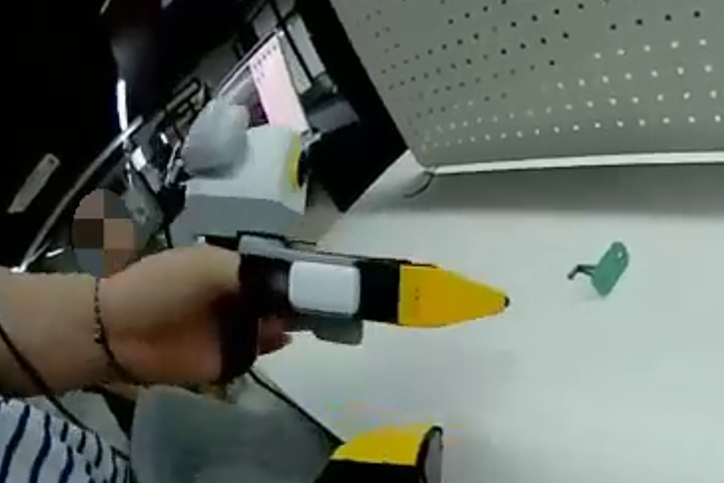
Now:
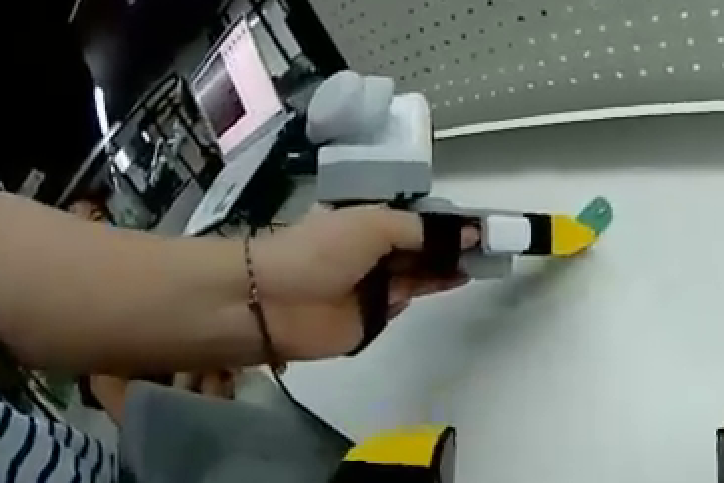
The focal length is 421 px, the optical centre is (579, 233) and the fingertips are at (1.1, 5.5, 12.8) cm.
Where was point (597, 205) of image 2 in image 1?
[616, 250]
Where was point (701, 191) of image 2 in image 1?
[715, 239]
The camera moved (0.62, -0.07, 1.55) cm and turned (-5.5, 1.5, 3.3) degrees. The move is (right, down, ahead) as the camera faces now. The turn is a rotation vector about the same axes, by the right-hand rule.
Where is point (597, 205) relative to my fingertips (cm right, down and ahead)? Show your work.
In image 1: (616, 250)
Lens distortion: small
With the camera's turn undone = (616, 250) rotated by (5.5, -1.5, -3.3) degrees = (605, 208)
Disparity in x = 605 − 597 = 8 px, too small to triangulate
Estimated depth ≈ 31.2 cm
Right of the camera = (x − centre x) × depth ÷ focal length = (597 − 579) × 31.2 ÷ 421 = 1.3 cm
Down from the camera = (y − centre y) × depth ÷ focal length = (205 − 233) × 31.2 ÷ 421 = -2.1 cm
From the fingertips = (right, down, depth) − fingertips = (1.3, -2.1, 31.2) − (1.1, 5.5, 12.8) = (0.2, -7.6, 18.4) cm
Between the fingers? no
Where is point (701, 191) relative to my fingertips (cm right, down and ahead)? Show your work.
In image 1: (715, 239)
Lens distortion: small
With the camera's turn undone = (715, 239) rotated by (5.5, -1.5, -3.3) degrees = (702, 191)
Disparity in x = 702 − 701 = 1 px, too small to triangulate
Estimated depth ≈ 31.3 cm
Right of the camera ≈ 9.3 cm
Down from the camera ≈ -3.2 cm
From the fingertips = (right, down, depth) − fingertips = (9.3, -3.2, 31.3) − (1.1, 5.5, 12.8) = (8.2, -8.7, 18.5) cm
Between the fingers? no
